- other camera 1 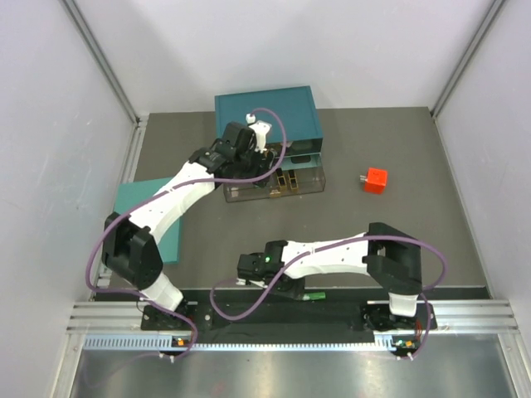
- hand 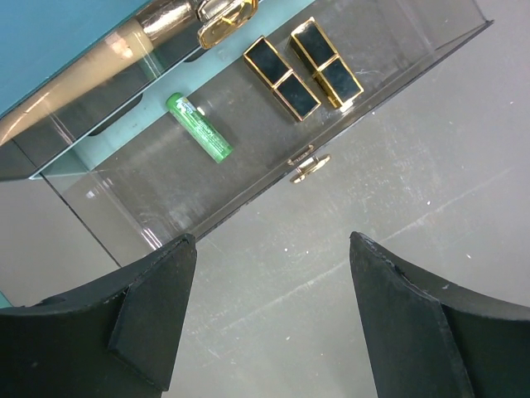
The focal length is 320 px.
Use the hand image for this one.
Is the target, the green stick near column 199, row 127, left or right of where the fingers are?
left
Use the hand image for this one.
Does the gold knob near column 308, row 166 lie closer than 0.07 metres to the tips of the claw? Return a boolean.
False
